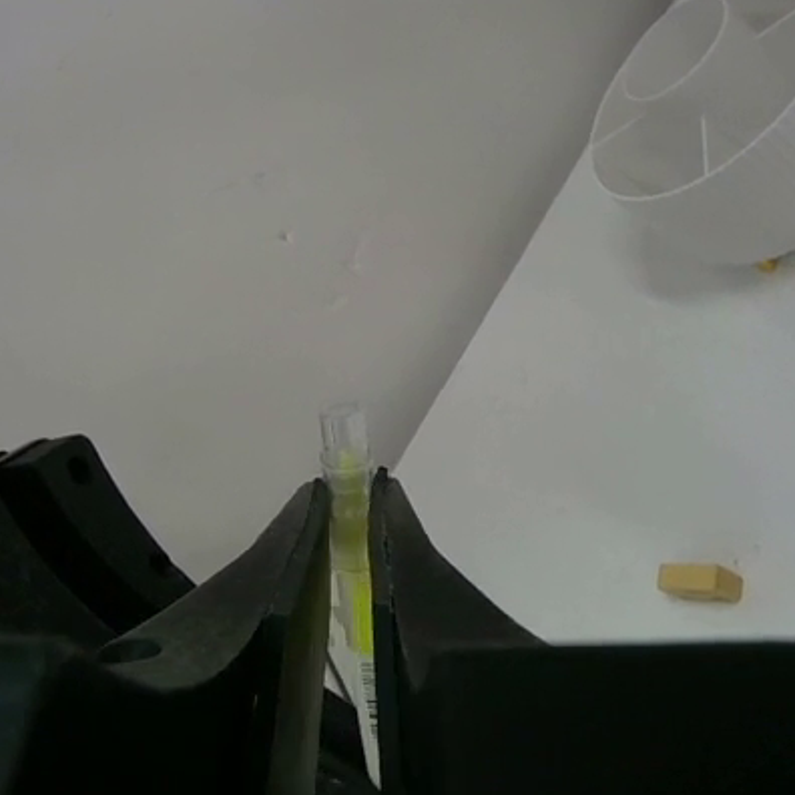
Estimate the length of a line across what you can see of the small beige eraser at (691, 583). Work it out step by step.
Physical size ≈ 3.8 cm
Edges: (657, 583), (741, 583)
Size in pixels = 741 − 657 = 84 px
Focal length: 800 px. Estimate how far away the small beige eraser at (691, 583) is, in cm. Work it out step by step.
Depth = focal length × physical size ÷ size in pixels = 800 × 3.8 ÷ 84 = 36.2 cm
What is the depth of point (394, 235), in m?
0.65
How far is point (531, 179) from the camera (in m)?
0.67
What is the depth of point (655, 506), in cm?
43.8
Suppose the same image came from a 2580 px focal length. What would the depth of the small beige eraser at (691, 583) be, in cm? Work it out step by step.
Depth = focal length × physical size ÷ size in pixels = 2580 × 3.8 ÷ 84 = 116.7 cm
